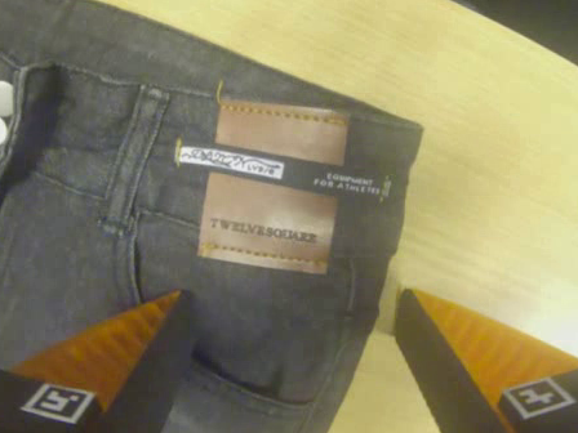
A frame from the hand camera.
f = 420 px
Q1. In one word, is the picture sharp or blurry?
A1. Blurry

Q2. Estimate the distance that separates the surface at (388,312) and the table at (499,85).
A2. The straight-line distance between the surface at (388,312) and the table at (499,85) is 10.4 cm.

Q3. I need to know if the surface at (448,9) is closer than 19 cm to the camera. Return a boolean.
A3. True

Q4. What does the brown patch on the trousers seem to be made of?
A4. The brown patch looks like leather or imitation leather.

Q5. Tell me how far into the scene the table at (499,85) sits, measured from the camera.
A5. In this image, the depth of the table at (499,85) is roughly 13.5 cm.

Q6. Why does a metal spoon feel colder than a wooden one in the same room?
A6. Metal conducts heat away from your hand faster than wood does.

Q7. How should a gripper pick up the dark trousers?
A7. Pinch a thick fold of the fabric near the waistband and lift slowly so it doesn't slip.

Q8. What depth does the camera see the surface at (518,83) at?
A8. Measured from the camera, the surface at (518,83) is 13.4 cm away.

